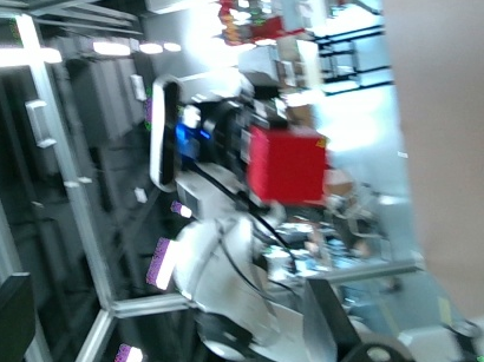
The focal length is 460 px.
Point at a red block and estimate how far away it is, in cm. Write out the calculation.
Position in the image: (288, 158)
Edge pixels: (286, 204), (287, 129)
Apparent span = √((287 - 286)² + (204 - 129)²) = 75 px
True span ≈ 5.4 cm
Distance from the camera = focal length × true span / apparent span = 460 × 5.4 / 75 = 33.1 cm
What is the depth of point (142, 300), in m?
1.787
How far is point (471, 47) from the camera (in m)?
0.948
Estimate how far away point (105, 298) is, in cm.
180.5
